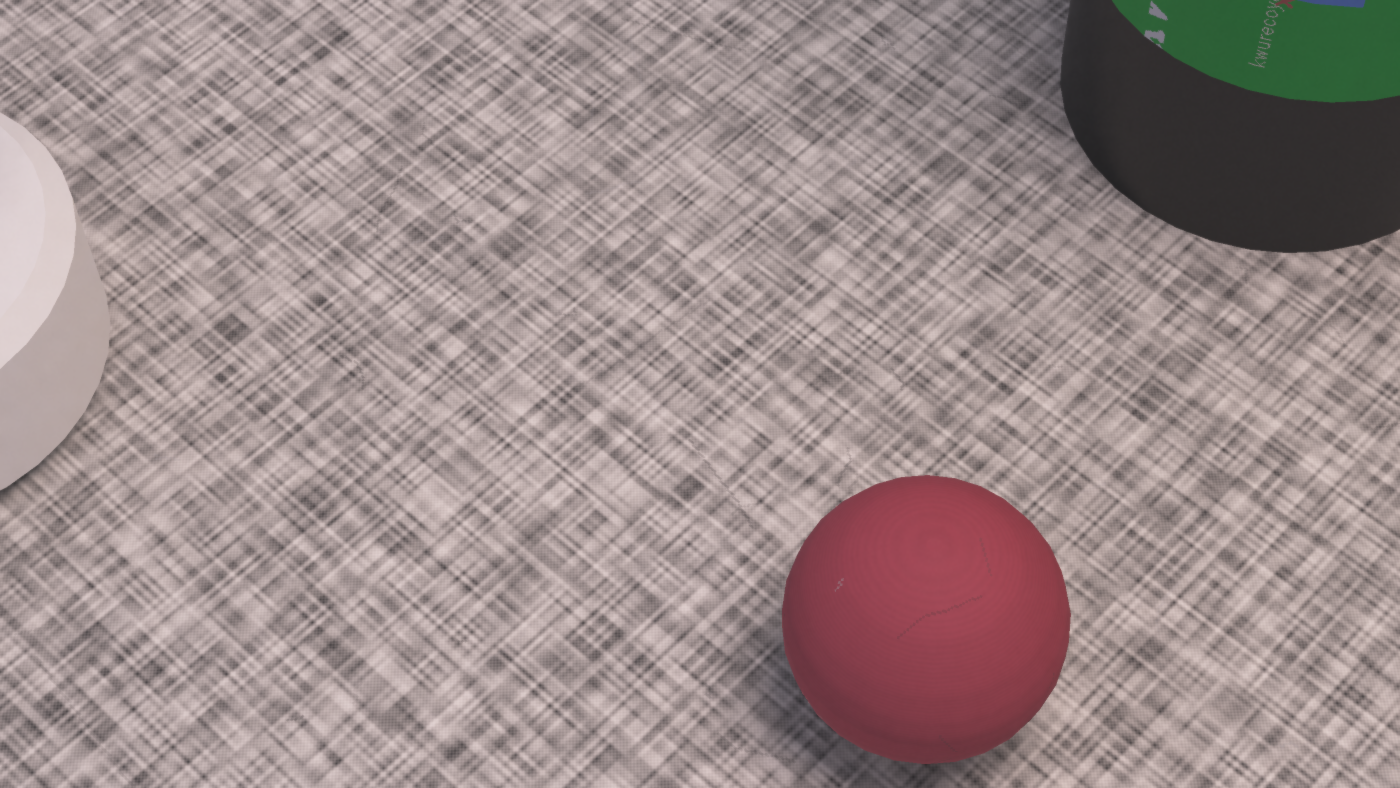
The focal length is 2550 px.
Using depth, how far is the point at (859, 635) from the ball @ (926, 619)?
0.010 meters.
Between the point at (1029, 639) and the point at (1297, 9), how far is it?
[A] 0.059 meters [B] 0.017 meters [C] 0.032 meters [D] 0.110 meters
[D]
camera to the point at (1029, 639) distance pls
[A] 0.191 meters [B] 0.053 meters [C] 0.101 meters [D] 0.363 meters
[D]
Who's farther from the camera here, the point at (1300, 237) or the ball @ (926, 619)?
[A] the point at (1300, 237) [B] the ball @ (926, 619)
[A]
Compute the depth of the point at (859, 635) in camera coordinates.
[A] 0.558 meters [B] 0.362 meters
[B]
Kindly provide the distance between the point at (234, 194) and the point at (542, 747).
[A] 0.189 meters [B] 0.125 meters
[B]
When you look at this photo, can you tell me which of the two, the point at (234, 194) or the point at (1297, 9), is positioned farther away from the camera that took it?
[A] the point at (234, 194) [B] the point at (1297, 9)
[A]
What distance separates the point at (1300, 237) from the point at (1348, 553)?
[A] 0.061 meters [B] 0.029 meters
[A]
